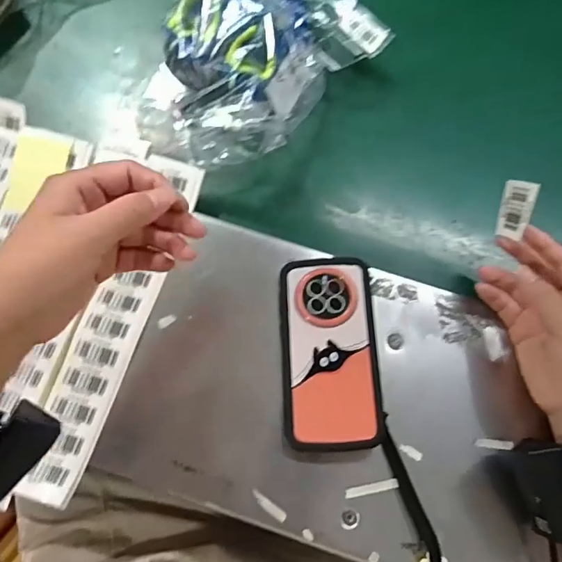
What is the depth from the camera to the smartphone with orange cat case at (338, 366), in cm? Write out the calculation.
Opposite edges: (326, 258), (335, 451)
Real size across the view ≈ 17.0 cm
Size in the image = sqrt((335 - 326)^2 + (451 - 258)^2) = 193 px
Focal length ≈ 470 px
Depth = focal length * real size / size in the image = 470 * 17.0 / 193 = 41.4 cm
